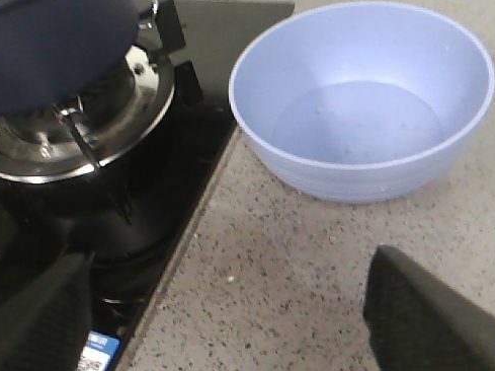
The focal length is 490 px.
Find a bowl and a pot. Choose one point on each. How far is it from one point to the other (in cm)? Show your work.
Bowl: at (357, 99), depth ≈ 36.2 cm
Pot: at (20, 9), depth ≈ 28.7 cm
Difference in the image plane ≈ 21.7 cm
Depth difference = 36.2 − 28.7 = 7.5 cm
Distance = √(difference in the image plane² + depth difference²) = √(21.7² + 7.5²) = 23.0 cm
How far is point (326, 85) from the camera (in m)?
0.368
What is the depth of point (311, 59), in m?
0.360
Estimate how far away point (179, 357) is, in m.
0.272
